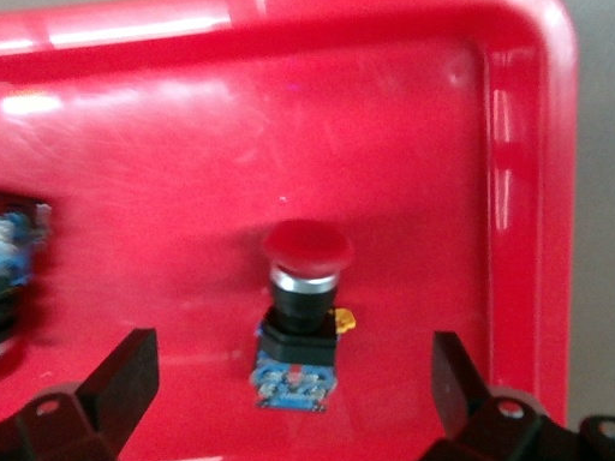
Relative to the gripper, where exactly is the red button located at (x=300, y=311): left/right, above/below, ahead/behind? Head 0.001 m right, 0.007 m up and 0.028 m forward.
